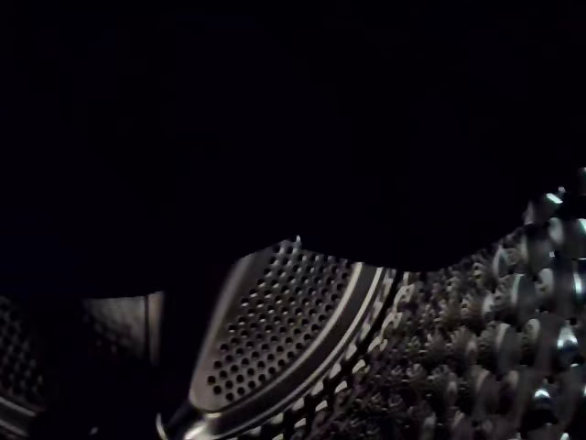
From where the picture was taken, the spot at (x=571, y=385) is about 8cm away.
